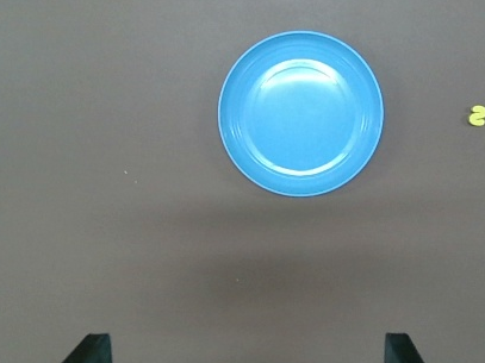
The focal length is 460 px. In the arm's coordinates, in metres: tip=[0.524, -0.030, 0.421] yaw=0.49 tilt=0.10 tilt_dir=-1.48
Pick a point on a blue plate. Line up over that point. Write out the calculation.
Blue plate: at (300, 98)
Spot straight below the gripper: (284, 158)
Gap right in the picture ≈ 0.021 m
Gap up in the picture ≈ 0.074 m
Picture right, in the arm's axes = (cos(yaw), sin(yaw)) = (cos(0.49), sin(0.49)) = (0.882, 0.471)
Picture up, in the arm's axes = (-sin(yaw), cos(yaw)) = (-0.471, 0.882)
Move = gap right × picture right + gap up × picture up = 0.021 × (0.882, 0.471) + 0.074 × (-0.471, 0.882) = (-0.016, 0.075) m
New position = tip + move = (0.524, -0.030) + (-0.016, 0.075) = (0.508, 0.045) m
Length of the move = √((-0.016)² + 0.075²) = 0.077 m
Lined up already (within 0.02 m)? 0.077 ≥ 0.02, so no
